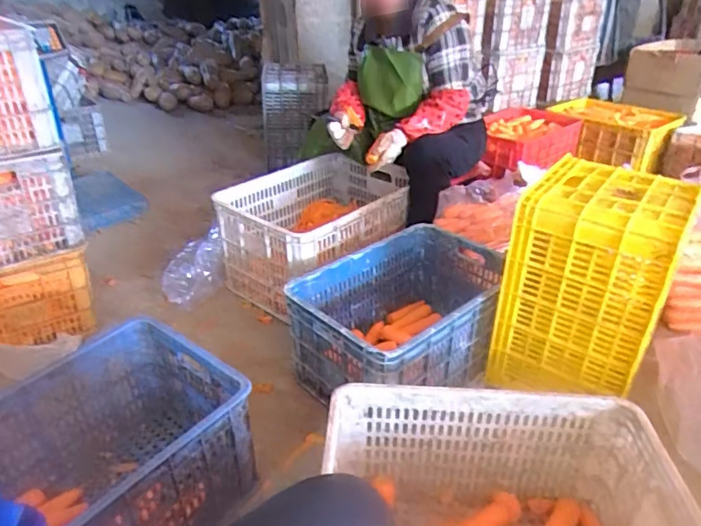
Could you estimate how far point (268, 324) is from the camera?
5.178ft

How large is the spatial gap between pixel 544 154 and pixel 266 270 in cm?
146.1

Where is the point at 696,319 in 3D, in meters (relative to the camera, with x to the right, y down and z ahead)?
(1.012, 0.165, 1.508)

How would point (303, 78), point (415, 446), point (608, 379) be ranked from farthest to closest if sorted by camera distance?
1. point (303, 78)
2. point (608, 379)
3. point (415, 446)

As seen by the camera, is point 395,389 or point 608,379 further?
point 608,379

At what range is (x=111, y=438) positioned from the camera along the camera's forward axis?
1172mm

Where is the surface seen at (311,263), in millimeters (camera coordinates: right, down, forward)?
(-111, 1, 1463)

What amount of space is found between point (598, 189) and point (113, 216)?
1.868 m

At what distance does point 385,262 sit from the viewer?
147.2cm

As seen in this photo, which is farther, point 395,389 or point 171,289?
point 171,289

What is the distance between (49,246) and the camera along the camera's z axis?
139.4cm

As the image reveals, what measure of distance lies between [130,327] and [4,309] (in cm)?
53.7

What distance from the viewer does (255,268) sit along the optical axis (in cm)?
159.6

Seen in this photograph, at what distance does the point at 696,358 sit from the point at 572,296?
1.762 feet

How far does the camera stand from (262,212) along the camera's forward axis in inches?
69.82

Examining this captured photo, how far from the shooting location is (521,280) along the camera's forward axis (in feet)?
3.706

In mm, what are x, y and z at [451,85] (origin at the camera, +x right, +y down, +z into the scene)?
(328, -577, 1679)

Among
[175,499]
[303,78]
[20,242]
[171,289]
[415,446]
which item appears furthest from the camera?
[303,78]

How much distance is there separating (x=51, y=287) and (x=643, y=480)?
1.460 meters

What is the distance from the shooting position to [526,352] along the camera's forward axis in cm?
120.2

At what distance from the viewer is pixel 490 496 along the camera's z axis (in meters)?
1.026

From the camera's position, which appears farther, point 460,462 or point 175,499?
point 460,462

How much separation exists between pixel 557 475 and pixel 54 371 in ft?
3.274
